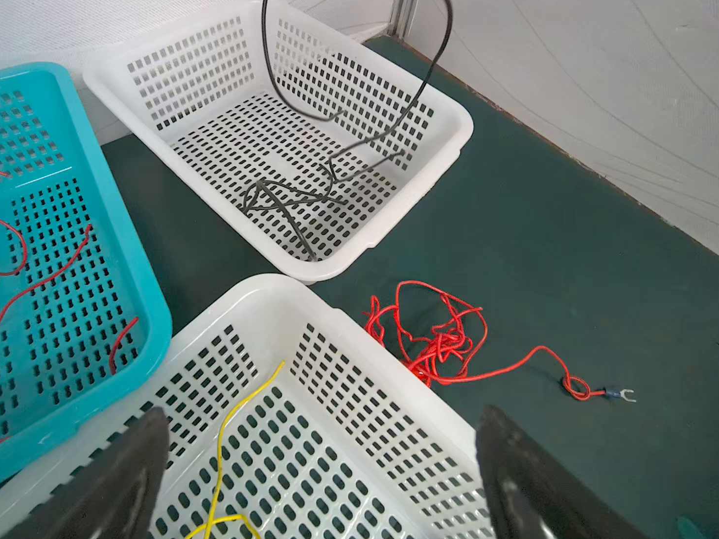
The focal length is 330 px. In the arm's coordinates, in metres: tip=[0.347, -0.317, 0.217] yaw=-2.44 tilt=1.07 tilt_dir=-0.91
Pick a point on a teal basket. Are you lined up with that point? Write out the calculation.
Teal basket: at (5, 120)
Going straight down, the gripper lands at: (301, 464)
Offset right in the picture ≈ -0.319 m
Offset up in the picture ≈ 0.286 m
Picture right, in the arm's axes = (cos(yaw), sin(yaw)) = (cos(-2.44), sin(-2.44)) = (-0.764, -0.645)
Picture up, in the arm's axes = (-sin(yaw), cos(yaw)) = (0.645, -0.764)
Move = offset right × picture right + offset up × picture up = -0.319 × (-0.764, -0.645) + 0.286 × (0.645, -0.764) = (0.428, -0.013) m
Target = tip + move = (0.347, -0.317) + (0.428, -0.013) = (0.775, -0.330) m
Distance to move = √(0.428² + (-0.013)²) = 0.428 m
Lined up (within 0.02 m)? 0.428 ≥ 0.02, so no
